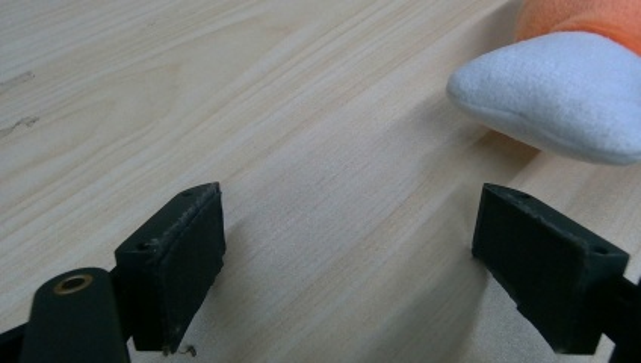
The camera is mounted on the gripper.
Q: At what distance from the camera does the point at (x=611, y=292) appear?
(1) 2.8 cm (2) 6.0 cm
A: 2
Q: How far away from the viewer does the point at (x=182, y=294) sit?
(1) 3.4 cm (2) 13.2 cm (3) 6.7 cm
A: 3
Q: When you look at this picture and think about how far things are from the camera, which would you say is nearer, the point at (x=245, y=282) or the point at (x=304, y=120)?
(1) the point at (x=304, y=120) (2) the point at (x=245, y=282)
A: 2
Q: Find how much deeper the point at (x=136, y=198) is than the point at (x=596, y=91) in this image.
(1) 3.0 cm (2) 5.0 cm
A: 1
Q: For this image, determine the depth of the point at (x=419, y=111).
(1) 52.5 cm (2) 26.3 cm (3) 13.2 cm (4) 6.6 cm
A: 3
